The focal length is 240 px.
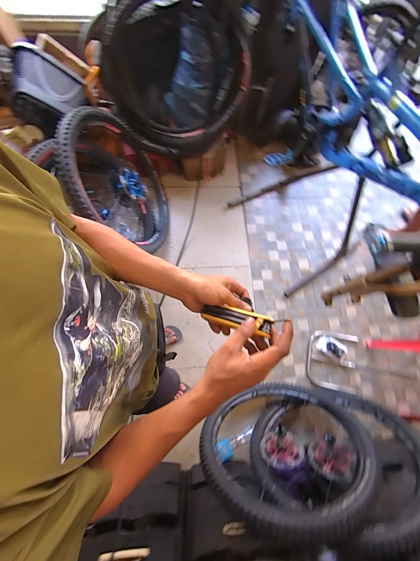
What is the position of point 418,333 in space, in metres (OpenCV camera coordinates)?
(1.272, 0.325, 1.436)

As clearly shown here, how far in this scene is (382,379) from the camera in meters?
1.599

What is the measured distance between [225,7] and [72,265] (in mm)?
1363

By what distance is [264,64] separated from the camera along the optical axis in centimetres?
123.3

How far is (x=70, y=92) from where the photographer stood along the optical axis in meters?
1.067

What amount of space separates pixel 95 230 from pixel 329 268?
1.533 meters

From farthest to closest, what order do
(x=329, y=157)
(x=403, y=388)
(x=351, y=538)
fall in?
(x=403, y=388), (x=329, y=157), (x=351, y=538)

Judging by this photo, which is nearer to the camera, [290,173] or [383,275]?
[383,275]

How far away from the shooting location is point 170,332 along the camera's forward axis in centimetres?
137.5

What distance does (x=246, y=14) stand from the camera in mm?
1072

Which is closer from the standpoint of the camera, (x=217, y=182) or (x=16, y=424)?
(x=16, y=424)

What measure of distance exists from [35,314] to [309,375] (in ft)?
4.882

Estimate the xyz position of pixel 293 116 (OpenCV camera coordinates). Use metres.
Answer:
(0.582, -1.137, 1.640)

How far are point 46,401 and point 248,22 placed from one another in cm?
159.6

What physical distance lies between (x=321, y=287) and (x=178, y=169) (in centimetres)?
123.2

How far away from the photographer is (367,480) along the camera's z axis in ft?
2.492

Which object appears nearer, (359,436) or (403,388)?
(359,436)

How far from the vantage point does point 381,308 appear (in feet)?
5.113

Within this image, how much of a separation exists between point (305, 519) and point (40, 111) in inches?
69.77

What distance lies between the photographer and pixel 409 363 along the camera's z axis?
1.505 metres

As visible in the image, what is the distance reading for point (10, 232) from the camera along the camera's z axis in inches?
7.84

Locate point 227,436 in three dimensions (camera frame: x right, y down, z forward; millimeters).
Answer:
(89, 812, 1228)

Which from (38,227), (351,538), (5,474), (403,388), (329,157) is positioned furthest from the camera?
(403,388)
